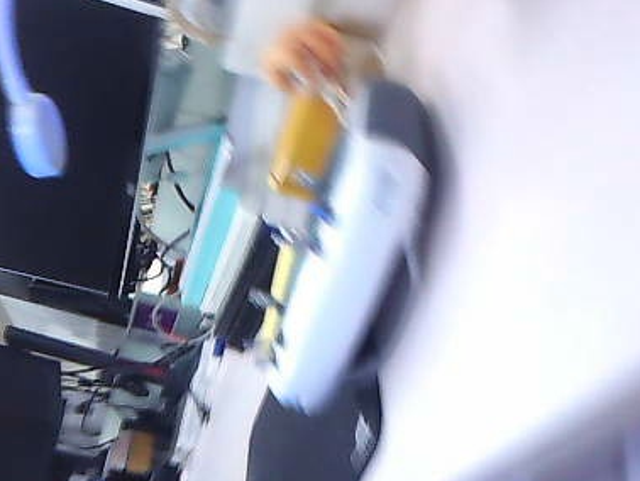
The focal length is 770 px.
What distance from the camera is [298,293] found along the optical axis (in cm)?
41.5

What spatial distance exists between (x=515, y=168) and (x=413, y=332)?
0.113 meters

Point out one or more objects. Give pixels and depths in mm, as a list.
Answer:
- table [635, 158]: 242 mm
- white controller [337, 278]: 389 mm

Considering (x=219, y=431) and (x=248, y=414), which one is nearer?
(x=248, y=414)

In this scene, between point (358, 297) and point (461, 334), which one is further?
point (358, 297)

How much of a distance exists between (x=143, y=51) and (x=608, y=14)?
51.8 centimetres

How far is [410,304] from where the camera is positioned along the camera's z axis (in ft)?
1.328

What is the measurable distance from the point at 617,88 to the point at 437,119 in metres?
0.186

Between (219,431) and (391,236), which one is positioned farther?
(219,431)

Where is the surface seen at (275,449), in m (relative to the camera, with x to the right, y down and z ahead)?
(-0.038, 0.177, 0.654)

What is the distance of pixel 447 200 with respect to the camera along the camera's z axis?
0.398 m

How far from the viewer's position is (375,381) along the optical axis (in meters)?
0.440

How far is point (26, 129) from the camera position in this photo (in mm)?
545

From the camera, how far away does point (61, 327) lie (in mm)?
1744

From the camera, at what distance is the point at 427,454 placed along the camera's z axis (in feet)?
1.147

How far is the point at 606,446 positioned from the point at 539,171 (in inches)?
4.20

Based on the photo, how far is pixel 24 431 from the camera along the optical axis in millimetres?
1682

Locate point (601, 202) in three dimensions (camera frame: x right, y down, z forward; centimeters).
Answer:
(9.3, -1.3, 25.6)
